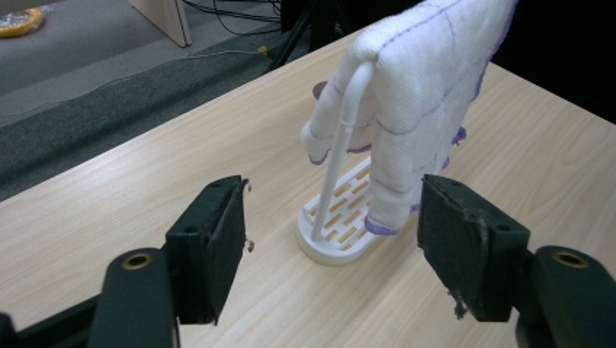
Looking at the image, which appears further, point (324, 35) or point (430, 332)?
point (324, 35)

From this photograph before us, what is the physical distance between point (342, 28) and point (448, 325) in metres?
1.34

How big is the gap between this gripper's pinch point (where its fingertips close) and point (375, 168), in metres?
0.07

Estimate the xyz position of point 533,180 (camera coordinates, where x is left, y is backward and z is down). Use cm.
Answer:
(-25.3, -34.6, 0.8)

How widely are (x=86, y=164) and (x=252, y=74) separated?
1170 millimetres

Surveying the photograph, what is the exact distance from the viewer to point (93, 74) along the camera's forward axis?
1328 millimetres

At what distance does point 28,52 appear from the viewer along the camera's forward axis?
1.39 meters

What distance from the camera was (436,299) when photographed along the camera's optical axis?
0.26m

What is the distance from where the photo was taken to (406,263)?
11.00 inches

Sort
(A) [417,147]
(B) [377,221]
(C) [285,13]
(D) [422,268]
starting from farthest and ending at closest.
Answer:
1. (C) [285,13]
2. (D) [422,268]
3. (B) [377,221]
4. (A) [417,147]

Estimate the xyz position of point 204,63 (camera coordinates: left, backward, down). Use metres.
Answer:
(0.464, -1.425, -0.502)

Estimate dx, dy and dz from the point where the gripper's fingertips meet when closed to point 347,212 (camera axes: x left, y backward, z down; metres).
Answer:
(-0.028, -0.179, 0.030)

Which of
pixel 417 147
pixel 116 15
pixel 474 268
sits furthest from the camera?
pixel 116 15

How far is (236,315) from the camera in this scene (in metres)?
0.24

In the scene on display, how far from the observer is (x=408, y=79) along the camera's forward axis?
13.4 centimetres

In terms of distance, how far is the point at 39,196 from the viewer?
0.957ft

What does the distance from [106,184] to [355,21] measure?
4.278ft

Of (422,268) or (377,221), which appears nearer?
(377,221)

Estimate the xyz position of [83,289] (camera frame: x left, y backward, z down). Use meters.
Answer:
(0.176, -0.246, 0.092)

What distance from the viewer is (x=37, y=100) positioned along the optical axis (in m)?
1.21

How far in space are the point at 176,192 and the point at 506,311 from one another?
29.1 centimetres

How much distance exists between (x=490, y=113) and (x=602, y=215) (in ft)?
0.53

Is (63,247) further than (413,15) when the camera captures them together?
Yes

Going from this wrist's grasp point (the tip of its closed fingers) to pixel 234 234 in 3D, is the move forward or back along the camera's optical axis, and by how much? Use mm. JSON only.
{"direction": "back", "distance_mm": 25}

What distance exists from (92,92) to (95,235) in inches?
49.63

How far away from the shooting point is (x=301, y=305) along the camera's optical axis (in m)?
0.25

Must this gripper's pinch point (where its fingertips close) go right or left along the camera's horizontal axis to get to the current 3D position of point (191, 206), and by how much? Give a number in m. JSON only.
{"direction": "left", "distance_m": 0.040}
